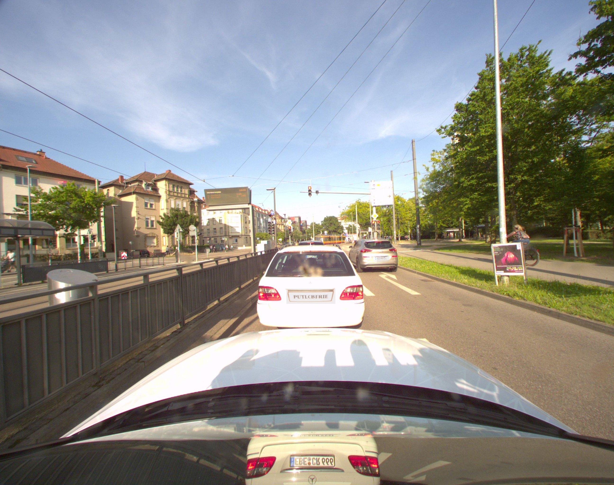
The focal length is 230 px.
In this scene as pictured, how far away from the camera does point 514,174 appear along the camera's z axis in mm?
12529

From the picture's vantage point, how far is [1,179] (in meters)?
29.8

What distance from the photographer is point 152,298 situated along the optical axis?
3021 mm

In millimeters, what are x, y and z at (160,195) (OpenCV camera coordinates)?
(-31052, -9279, 47420)

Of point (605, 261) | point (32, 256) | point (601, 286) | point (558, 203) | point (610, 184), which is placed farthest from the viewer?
point (32, 256)

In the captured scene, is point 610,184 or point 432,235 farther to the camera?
point 432,235

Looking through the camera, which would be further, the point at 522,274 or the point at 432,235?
the point at 432,235

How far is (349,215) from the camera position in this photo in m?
68.3

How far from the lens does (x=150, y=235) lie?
46043mm

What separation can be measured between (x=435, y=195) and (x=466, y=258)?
12.2 metres

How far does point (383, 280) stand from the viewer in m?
8.67

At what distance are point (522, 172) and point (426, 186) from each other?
30.6 ft

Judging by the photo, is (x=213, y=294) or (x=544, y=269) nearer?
(x=213, y=294)

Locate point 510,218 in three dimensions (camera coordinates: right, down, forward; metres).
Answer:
(12.55, -1.39, 14.51)

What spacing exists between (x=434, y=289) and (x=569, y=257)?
29.3ft

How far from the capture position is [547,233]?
44.9m

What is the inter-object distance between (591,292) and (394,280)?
4779 mm

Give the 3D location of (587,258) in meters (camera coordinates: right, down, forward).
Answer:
(12.18, 0.75, 10.13)

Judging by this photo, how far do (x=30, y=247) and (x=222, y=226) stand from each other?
44698 mm

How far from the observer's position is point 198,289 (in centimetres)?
425

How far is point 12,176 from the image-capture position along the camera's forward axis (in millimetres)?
30654

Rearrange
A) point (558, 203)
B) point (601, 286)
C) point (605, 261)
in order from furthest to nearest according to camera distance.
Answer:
point (558, 203) > point (605, 261) > point (601, 286)

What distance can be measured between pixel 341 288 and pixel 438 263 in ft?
33.2
